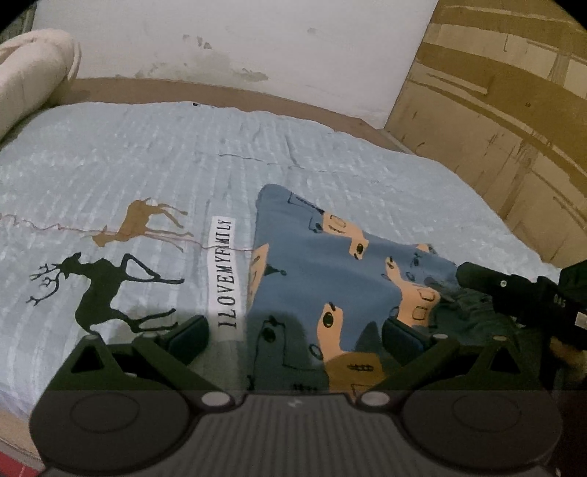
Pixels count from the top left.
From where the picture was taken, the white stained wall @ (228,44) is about 1.016 m away.
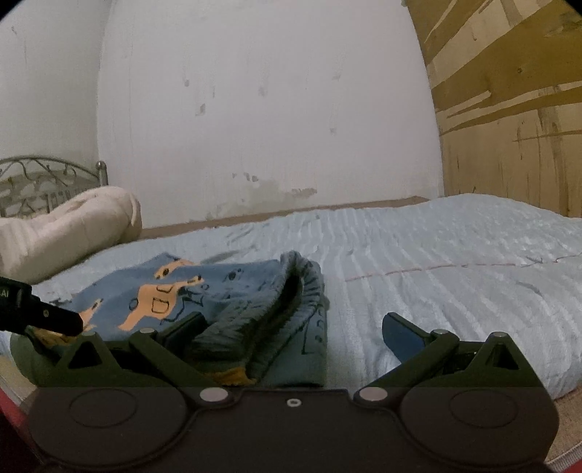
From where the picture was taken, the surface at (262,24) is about 1.257 m away.
